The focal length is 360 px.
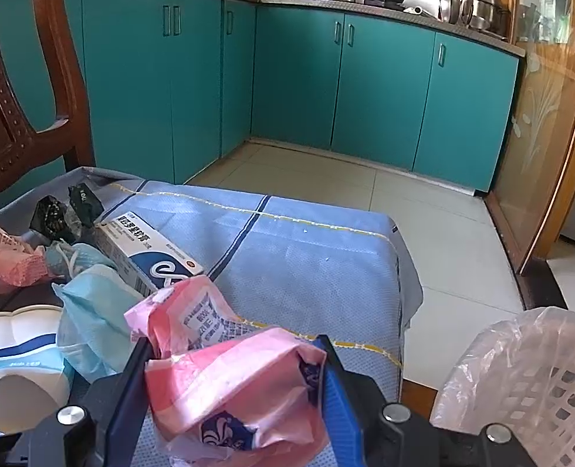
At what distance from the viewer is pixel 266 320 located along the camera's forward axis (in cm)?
25.9

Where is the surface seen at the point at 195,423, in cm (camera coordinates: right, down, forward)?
(-2.4, 5.3, 8.7)

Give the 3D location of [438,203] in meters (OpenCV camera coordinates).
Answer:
(0.687, -0.142, 1.532)

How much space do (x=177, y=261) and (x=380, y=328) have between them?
0.541 feet

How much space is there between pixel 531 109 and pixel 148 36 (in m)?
1.452

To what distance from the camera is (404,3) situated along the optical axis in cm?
163.6

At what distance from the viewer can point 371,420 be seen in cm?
7.5

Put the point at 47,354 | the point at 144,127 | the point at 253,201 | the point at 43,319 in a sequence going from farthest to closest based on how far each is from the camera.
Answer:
the point at 144,127 → the point at 253,201 → the point at 43,319 → the point at 47,354

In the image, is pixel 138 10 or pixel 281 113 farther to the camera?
pixel 281 113

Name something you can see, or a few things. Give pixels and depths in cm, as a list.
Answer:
- black bag [60, 217]: 28.7 cm
- crumpled pink plastic bag [242, 390]: 9.3 cm
- blue cloth [300, 273]: 31.0 cm
- blue face mask [98, 320]: 18.0 cm
- paper cup [19, 361]: 15.4 cm

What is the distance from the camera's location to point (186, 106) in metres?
1.166

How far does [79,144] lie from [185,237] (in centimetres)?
21.4

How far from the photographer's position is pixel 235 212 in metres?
0.392

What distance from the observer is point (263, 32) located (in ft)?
5.052

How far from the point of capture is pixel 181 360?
10.1cm

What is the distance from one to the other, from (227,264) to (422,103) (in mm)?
1524

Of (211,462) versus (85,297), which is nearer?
(211,462)

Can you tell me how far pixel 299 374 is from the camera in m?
0.101
